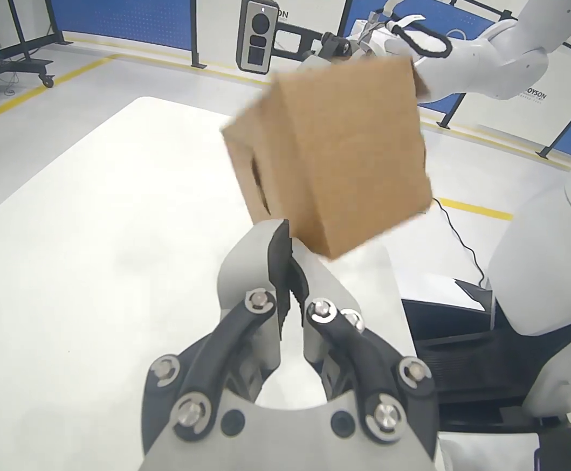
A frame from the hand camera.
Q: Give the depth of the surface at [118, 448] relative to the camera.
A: approx. 0.203 metres
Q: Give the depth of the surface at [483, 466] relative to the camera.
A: approx. 0.437 metres
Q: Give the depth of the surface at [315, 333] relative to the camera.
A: approx. 0.083 metres
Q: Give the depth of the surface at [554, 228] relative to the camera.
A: approx. 0.303 metres
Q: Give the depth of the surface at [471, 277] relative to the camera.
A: approx. 1.332 metres
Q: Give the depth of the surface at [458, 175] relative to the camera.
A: approx. 2.147 metres
